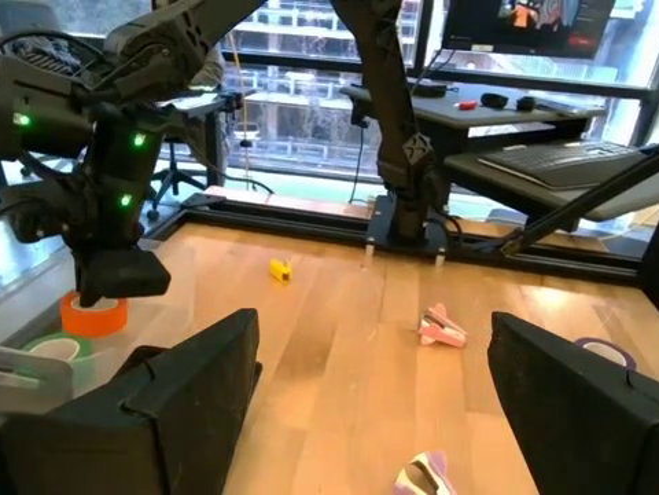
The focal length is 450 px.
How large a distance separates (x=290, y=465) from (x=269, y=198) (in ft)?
1.84

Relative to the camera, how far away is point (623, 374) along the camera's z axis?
0.07 meters

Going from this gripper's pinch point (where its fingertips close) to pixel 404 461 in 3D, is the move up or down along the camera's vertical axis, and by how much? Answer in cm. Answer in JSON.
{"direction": "down", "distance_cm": 15.8}

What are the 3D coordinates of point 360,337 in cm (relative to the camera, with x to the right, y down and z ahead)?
(3.5, 10.3, 50.8)

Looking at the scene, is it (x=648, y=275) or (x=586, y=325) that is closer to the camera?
(x=586, y=325)

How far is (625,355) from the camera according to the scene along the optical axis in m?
0.48

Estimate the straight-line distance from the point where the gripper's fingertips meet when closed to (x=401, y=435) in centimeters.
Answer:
32.0

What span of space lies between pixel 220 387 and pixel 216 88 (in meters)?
2.46

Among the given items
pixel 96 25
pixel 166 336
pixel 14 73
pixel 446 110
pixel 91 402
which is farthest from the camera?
pixel 96 25

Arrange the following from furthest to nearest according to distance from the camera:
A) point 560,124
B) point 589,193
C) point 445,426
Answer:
1. point 560,124
2. point 589,193
3. point 445,426

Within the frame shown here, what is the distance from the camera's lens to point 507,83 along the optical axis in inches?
116.19

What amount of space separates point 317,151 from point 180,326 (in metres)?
3.06

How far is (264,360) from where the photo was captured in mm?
462

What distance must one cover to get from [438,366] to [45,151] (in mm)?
415

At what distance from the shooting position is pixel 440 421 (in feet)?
1.33

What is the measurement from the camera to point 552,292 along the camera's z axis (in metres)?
0.63

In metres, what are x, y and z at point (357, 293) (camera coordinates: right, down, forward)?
(0.037, 0.061, 0.587)

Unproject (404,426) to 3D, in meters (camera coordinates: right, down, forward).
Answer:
(0.067, 0.162, 0.399)

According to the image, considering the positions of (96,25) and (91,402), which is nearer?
(91,402)

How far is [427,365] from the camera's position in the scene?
475mm

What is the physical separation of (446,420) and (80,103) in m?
0.42

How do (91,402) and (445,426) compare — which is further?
(445,426)

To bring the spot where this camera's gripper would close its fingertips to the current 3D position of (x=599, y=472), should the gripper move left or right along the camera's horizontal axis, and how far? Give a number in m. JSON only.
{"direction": "right", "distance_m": 0.031}

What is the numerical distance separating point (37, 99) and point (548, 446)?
39.4cm

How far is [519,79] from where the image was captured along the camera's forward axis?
2.97m

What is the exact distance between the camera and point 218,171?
7.781 ft

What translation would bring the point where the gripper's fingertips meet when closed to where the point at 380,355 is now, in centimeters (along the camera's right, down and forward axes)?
(4.6, 9.7, 37.4)
